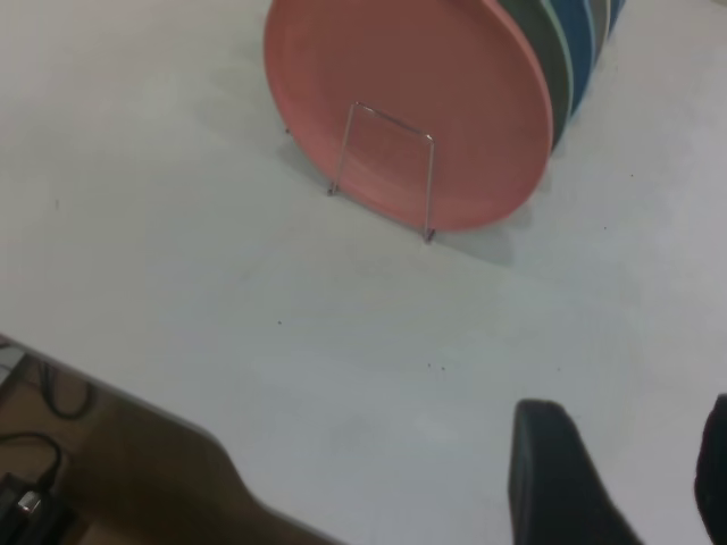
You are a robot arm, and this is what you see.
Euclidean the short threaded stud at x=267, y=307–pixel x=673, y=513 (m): Not found.
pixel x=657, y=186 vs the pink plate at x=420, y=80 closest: pink plate at x=420, y=80
